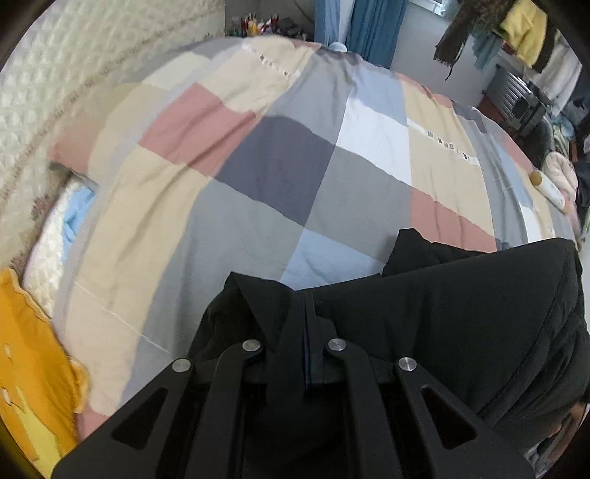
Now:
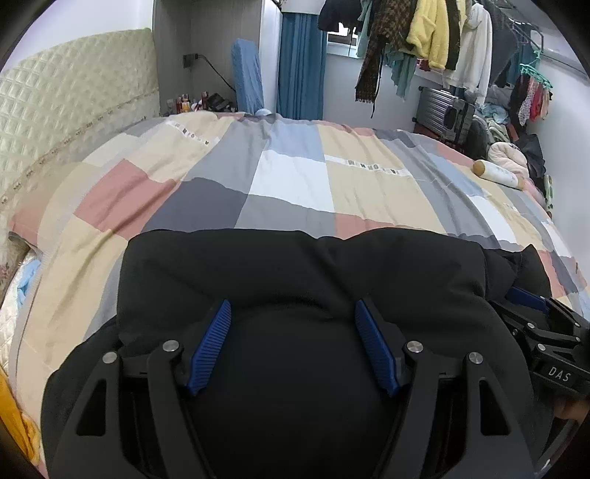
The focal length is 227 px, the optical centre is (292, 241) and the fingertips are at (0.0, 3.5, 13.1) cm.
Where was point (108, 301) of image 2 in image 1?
[192, 245]
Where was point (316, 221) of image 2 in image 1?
[396, 191]
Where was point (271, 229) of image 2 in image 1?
[357, 190]
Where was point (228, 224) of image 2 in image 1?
[316, 176]
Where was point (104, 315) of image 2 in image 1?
[186, 260]
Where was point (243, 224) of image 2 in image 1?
[330, 180]
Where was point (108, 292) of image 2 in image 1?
[191, 235]
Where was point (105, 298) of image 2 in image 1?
[186, 241]
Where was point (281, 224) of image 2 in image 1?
[365, 187]
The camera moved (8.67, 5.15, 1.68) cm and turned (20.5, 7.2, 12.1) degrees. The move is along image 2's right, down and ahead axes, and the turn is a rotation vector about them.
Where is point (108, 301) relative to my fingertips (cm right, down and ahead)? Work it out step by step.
Match in image 1: (192, 245)
Lens distortion: too large to triangulate
Depth: about 21.0 cm
Right of the camera: about -23.3 cm
Down from the camera: about 7.6 cm
From the fingertips = (right, down, depth) - fingertips = (-23.3, 7.6, 21.0) - (0.0, 3.5, 13.1) = (-23.3, 4.1, 7.9) cm
Is that point where the fingertips would close? no
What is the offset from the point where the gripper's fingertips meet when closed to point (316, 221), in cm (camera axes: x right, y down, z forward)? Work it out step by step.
Match in image 1: (396, 191)
Lens distortion: too large to triangulate
Depth: about 38.5 cm
Right of the camera = (x - centre x) * depth / focal length = (316 - 292) * 38.5 / 227 = 4.1 cm
Down from the camera = (y - centre y) * depth / focal length = (221 - 241) * 38.5 / 227 = -3.4 cm
From the fingertips = (right, down, depth) - fingertips = (4.1, -3.4, 38.5) - (0.0, 3.5, 13.1) = (4.1, -6.9, 25.4) cm
Is that point where the fingertips would close? no
